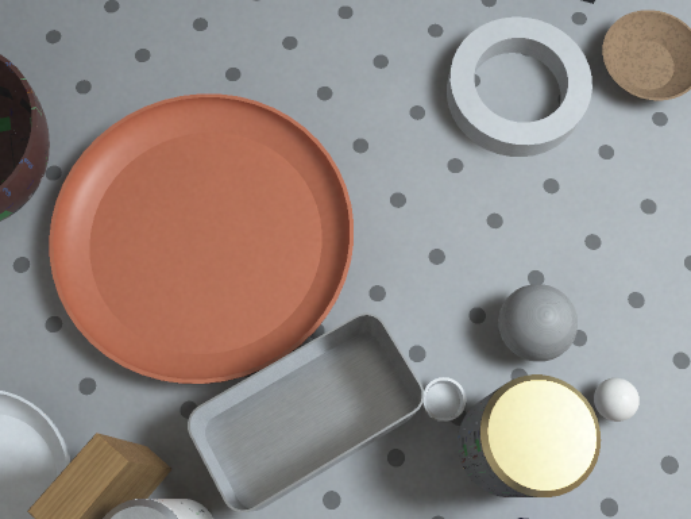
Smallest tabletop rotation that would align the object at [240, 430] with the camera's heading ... 58°
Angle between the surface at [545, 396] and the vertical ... 90°
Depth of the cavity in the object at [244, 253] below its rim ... 0.019m
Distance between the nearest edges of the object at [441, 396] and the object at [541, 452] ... 0.004m
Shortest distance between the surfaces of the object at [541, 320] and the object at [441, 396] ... 0.044m
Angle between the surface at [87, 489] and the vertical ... 90°
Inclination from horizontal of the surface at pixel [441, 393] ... 0°
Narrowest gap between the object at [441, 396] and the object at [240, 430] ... 0.004m
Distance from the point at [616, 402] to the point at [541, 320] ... 0.081m
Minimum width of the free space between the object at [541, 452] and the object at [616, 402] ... 0.032m
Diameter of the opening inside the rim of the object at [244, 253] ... 0.224m
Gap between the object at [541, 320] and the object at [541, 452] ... 0.023m
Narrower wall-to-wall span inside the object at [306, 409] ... 0.074m
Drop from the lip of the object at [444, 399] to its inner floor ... 0.011m
